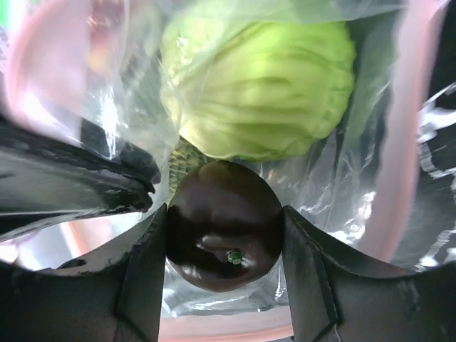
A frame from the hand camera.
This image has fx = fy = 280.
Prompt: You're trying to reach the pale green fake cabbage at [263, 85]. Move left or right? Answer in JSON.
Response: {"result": "right"}

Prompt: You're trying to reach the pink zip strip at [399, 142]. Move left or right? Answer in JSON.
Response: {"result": "right"}

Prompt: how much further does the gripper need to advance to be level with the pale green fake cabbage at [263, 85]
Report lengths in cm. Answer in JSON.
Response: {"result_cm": 5.1}

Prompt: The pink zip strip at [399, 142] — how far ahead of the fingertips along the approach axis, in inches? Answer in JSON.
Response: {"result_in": 1.8}

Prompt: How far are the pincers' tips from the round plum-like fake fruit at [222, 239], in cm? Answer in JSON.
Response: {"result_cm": 3.2}

